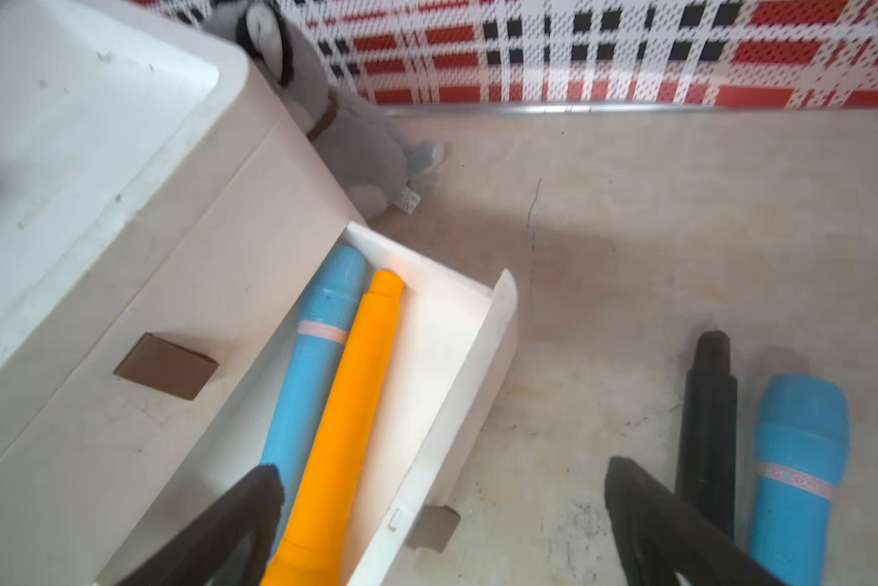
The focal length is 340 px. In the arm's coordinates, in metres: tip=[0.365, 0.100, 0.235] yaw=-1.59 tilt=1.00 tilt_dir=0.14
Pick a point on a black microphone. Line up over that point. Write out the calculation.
Black microphone: pixel (708, 420)
Spot straight below the gripper: (502, 503)
Error right in the picture ≈ 0.156 m
Error up in the picture ≈ 0.050 m
Picture right, in the arm's axes = (cos(yaw), sin(yaw)) = (cos(-1.59), sin(-1.59)) = (-0.019, -1.000)
Picture up, in the arm's axes = (-sin(yaw), cos(yaw)) = (1.000, -0.019)
Move = error right · picture right + error up · picture up = 0.156 · (-0.019, -1.000) + 0.050 · (1.000, -0.019) = (0.047, -0.157) m
Goal = tip + move = (0.365, 0.100) + (0.047, -0.157) = (0.412, -0.057) m
Distance to move = √(0.047² + (-0.157)²) = 0.164 m
Lined up to begin with (within 0.02 m)? 0.164 ≥ 0.02, so no
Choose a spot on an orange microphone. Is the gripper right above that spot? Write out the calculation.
Orange microphone: pixel (354, 410)
Spot straight below the gripper: (502, 503)
Error right in the picture ≈ -0.085 m
Error up in the picture ≈ 0.049 m
Picture right, in the arm's axes = (cos(yaw), sin(yaw)) = (cos(-1.59), sin(-1.59)) = (-0.019, -1.000)
Picture up, in the arm's axes = (-sin(yaw), cos(yaw)) = (1.000, -0.019)
Move = error right · picture right + error up · picture up = -0.085 · (-0.019, -1.000) + 0.049 · (1.000, -0.019) = (0.051, 0.084) m
Goal = tip + move = (0.365, 0.100) + (0.051, 0.084) = (0.416, 0.184) m
Distance to move = √(0.051² + 0.084²) = 0.098 m
Lined up (within 0.02 m)? 0.098 ≥ 0.02, so no
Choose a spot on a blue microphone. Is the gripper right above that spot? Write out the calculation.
Blue microphone: pixel (318, 357)
Spot straight below the gripper: (502, 503)
Error right in the picture ≈ -0.116 m
Error up in the picture ≈ 0.085 m
Picture right, in the arm's axes = (cos(yaw), sin(yaw)) = (cos(-1.59), sin(-1.59)) = (-0.019, -1.000)
Picture up, in the arm's axes = (-sin(yaw), cos(yaw)) = (1.000, -0.019)
Move = error right · picture right + error up · picture up = -0.116 · (-0.019, -1.000) + 0.085 · (1.000, -0.019) = (0.087, 0.114) m
Goal = tip + move = (0.365, 0.100) + (0.087, 0.114) = (0.452, 0.214) m
Distance to move = √(0.087² + 0.114²) = 0.143 m
Lined up (within 0.02 m)? 0.143 ≥ 0.02, so no
